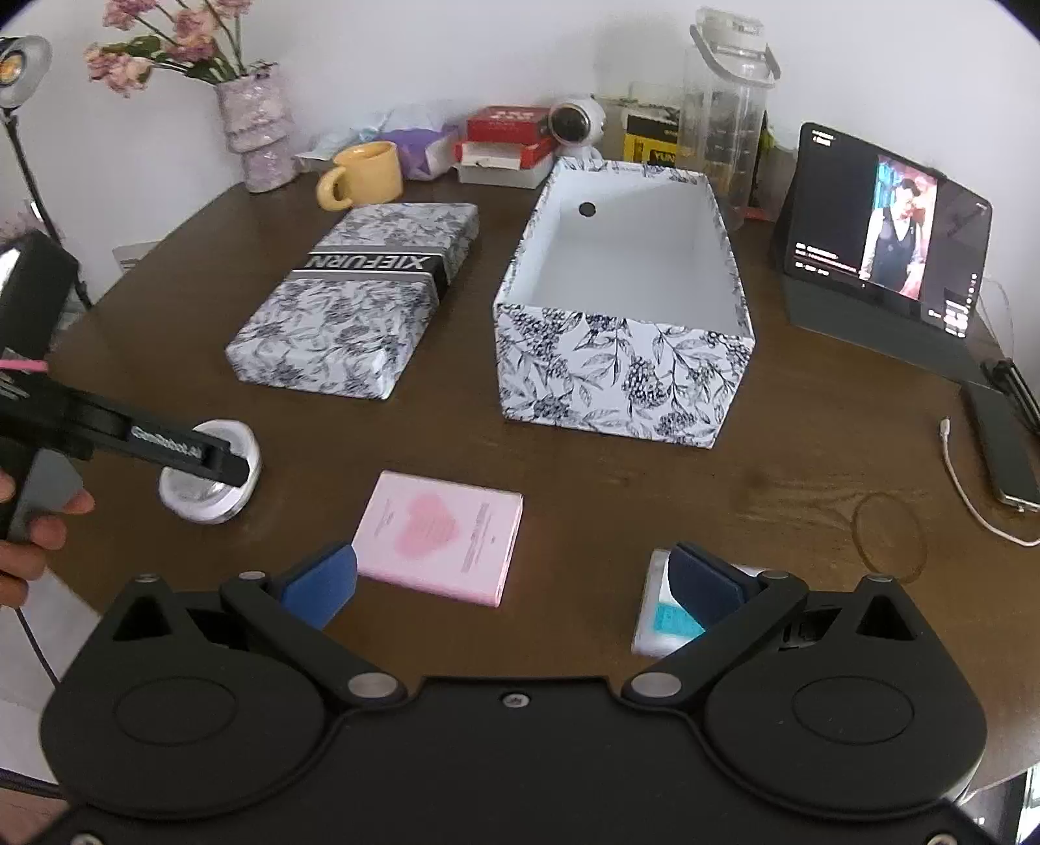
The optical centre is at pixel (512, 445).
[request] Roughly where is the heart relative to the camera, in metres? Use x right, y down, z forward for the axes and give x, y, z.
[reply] (-0.052, 0.057, 0.278)
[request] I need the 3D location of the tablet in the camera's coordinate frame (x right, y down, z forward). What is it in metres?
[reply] (0.431, -0.212, 0.400)
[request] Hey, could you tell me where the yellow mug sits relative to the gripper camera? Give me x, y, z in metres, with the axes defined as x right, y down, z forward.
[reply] (-0.206, -0.341, 0.569)
